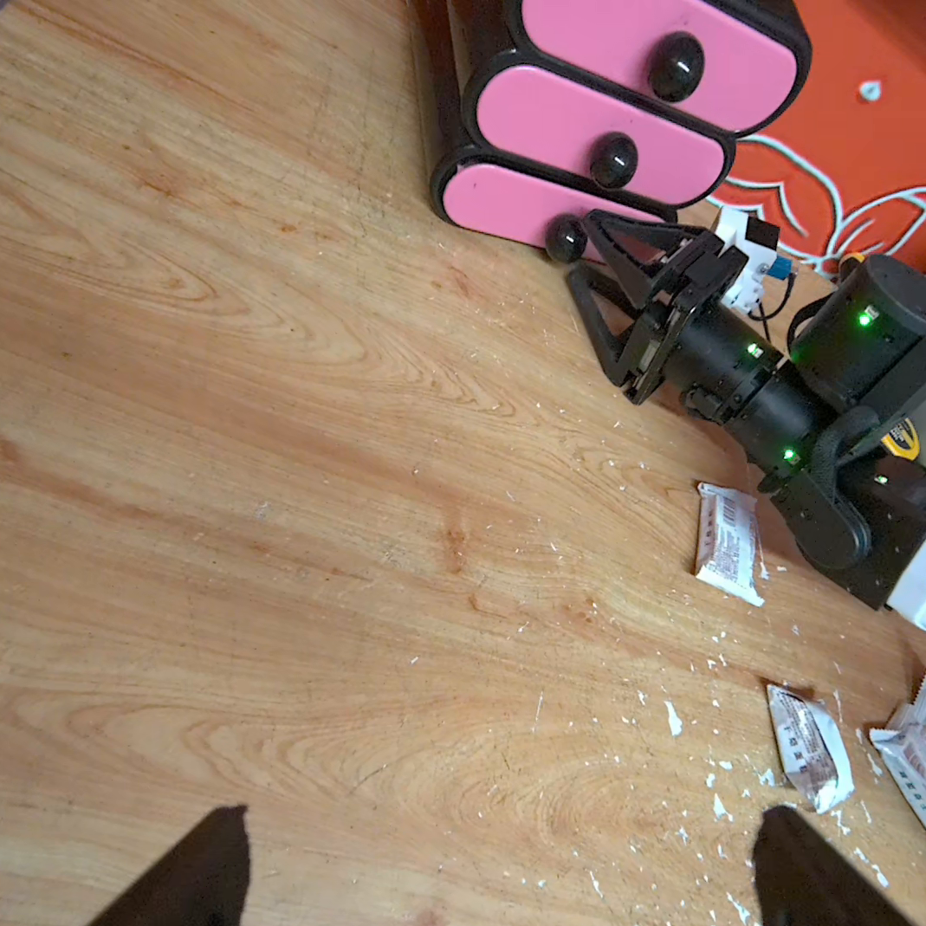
sideways offset of the white packet at (725, 565) from fingertips (inches; count right as positive)	6.3
jaw alignment to the black knob at (679, 55) (inches; positive means right and down)	(4.0, -5.9)
the pink drawer at (547, 117) alignment move from the gripper axis (inches; use signs: + is right and down)	(1.3, -4.9)
